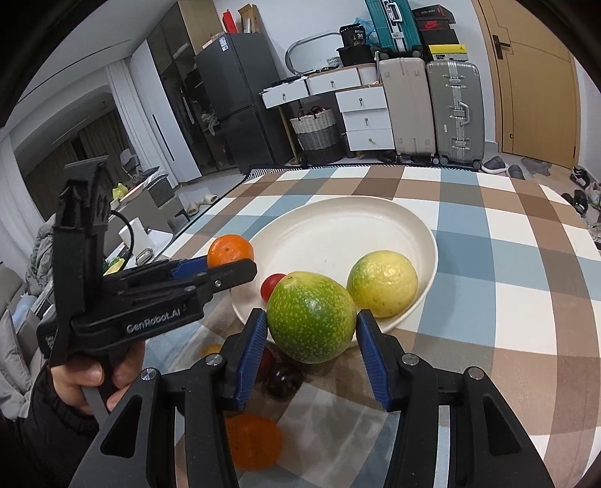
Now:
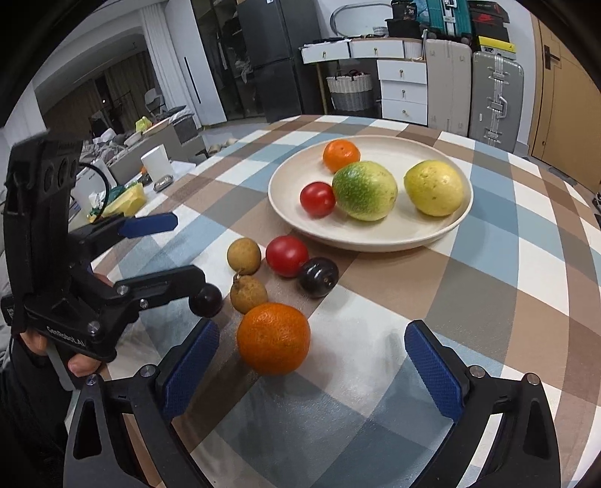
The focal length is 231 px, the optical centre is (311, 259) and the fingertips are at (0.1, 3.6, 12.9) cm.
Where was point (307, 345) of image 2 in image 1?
[278, 447]
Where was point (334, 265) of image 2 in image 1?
[297, 370]
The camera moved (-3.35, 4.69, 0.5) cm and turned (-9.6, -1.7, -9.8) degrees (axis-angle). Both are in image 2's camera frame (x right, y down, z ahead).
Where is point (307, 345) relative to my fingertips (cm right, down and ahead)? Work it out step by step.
In image 1: (278, 447)
Lens distortion: too large to triangulate
Depth by eye: about 12.7 cm
Right of the camera: about -0.2 cm
Down from the camera: about 5.0 cm
Offset = (right, down, depth) - fingertips = (-0.2, 5.0, 12.7) - (0.1, 3.6, 12.9) = (-0.3, 1.4, -0.2) cm
Between the fingers? maybe
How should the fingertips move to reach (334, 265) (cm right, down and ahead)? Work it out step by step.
In image 1: (297, 370)
Lens distortion: too large to triangulate
Depth by eye: about 16.5 cm
Right of the camera = (x - centre x) * depth / focal length = (334 - 311) * 16.5 / 231 = 1.6 cm
Down from the camera = (y - centre y) * depth / focal length = (265 - 259) * 16.5 / 231 = 0.4 cm
Offset = (right, down, depth) - fingertips = (1.6, 0.4, 16.5) - (0.1, 3.6, 12.9) = (1.5, -3.2, 3.6) cm
Between the fingers? no
